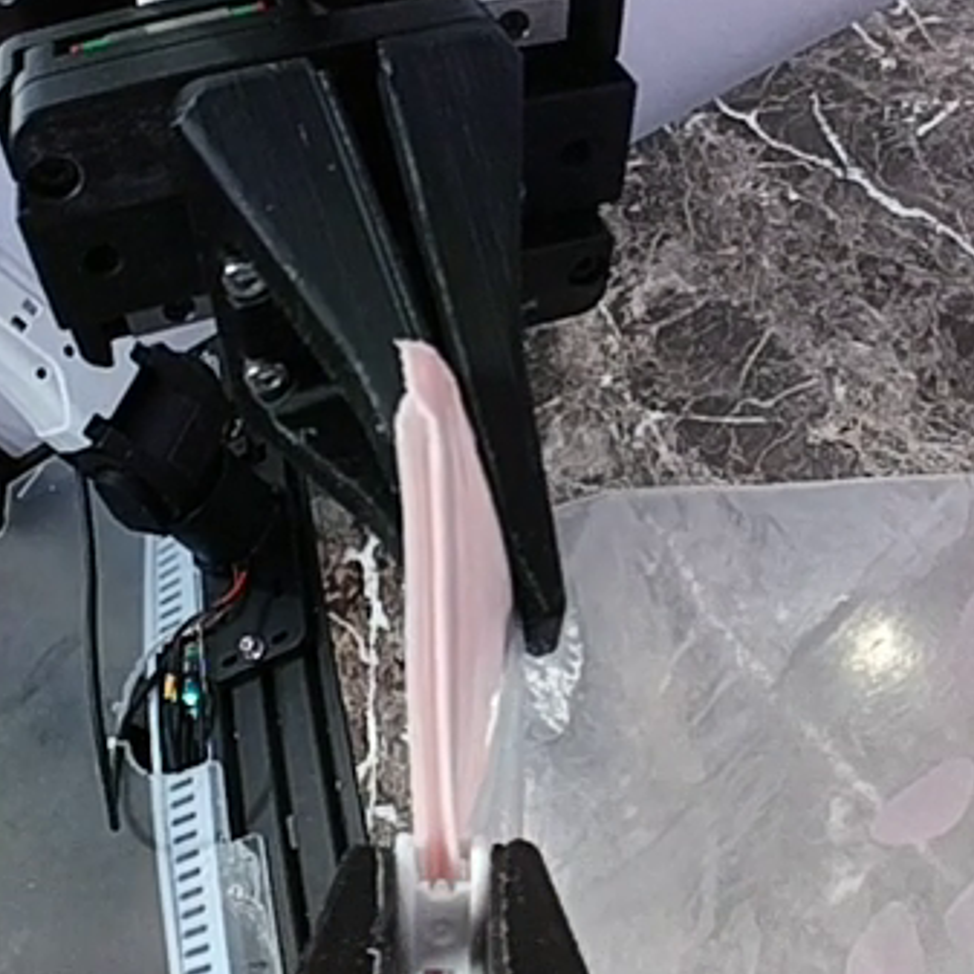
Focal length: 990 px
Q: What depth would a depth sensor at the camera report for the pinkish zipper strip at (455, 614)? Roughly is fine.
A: 0.10 meters
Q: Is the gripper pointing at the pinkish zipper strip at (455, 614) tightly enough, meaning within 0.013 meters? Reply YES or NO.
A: NO
